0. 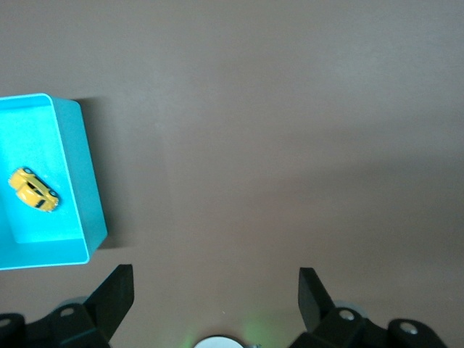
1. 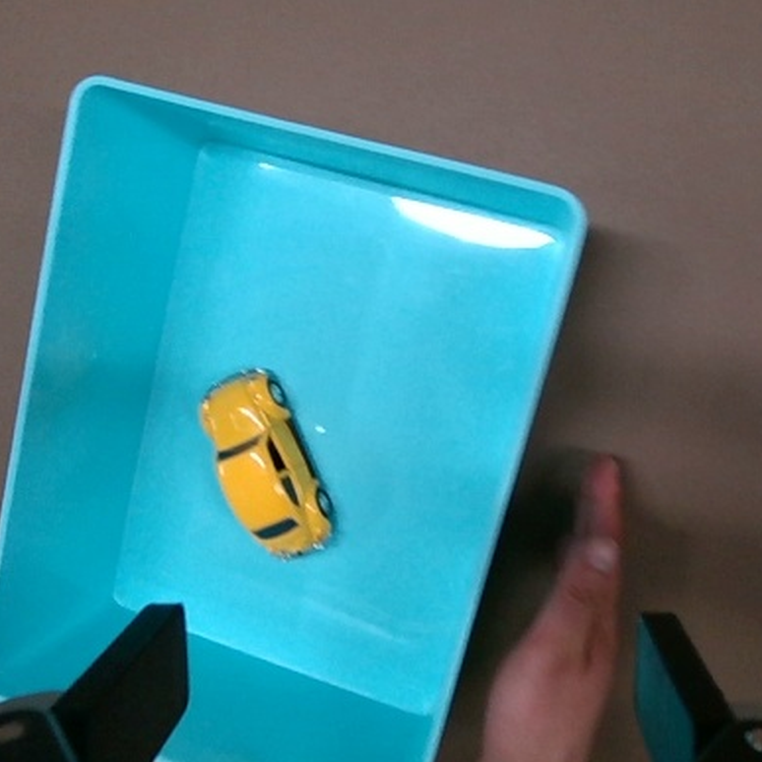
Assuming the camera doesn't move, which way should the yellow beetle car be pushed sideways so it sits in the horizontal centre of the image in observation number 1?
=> right
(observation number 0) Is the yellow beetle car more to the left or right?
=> left
